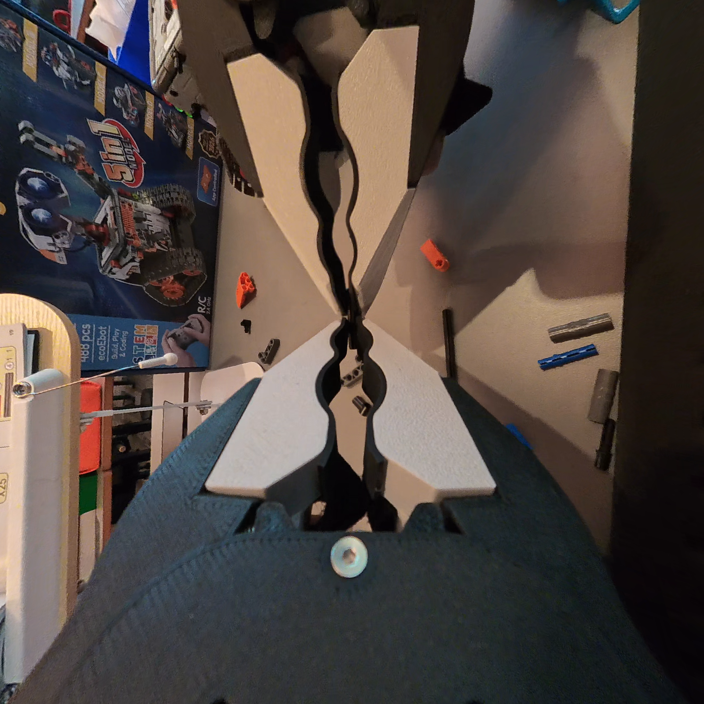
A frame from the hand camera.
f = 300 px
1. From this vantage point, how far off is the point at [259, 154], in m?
Maybe 0.112 m.
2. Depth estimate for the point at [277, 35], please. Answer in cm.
Approximately 9.4 cm.
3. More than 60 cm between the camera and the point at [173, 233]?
no
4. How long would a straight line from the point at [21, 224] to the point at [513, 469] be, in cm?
41.7 cm
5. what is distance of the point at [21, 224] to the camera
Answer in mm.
The camera is 268 mm from the point at [21, 224].
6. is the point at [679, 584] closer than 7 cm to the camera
no
